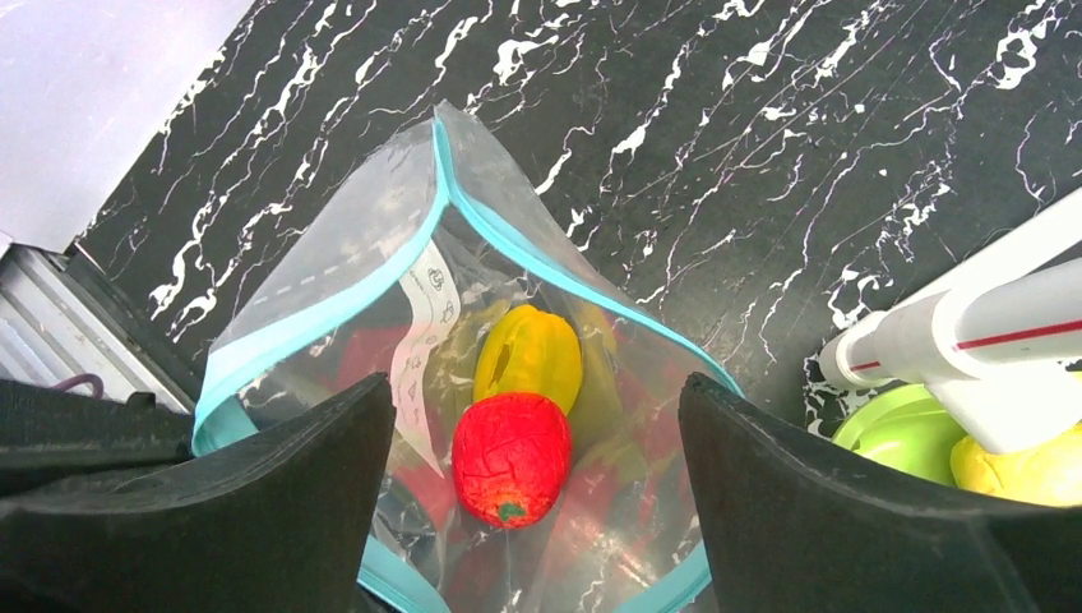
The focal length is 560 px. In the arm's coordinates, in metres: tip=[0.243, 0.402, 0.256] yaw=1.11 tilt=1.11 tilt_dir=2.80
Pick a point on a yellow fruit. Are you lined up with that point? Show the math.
Yellow fruit: pixel (527, 359)
Where the gripper would land if it went straight down: (618, 415)
Offset right in the image: about -0.042 m
Offset up in the image: about 0.030 m
Image right, in the arm's axes = (cos(yaw), sin(yaw)) = (cos(1.11), sin(1.11)) = (0.445, 0.896)
Image up, in the arm's axes = (-sin(yaw), cos(yaw)) = (-0.896, 0.445)
Move = offset right * image right + offset up * image up = -0.042 * (0.445, 0.896) + 0.030 * (-0.896, 0.445) = (-0.046, -0.024) m
Target = tip + move = (0.243, 0.402) + (-0.046, -0.024) = (0.197, 0.378) m
Length of the move = sqrt((-0.046)^2 + (-0.024)^2) = 0.052 m
Lined up (within 0.02 m)? 0.052 >= 0.02, so no
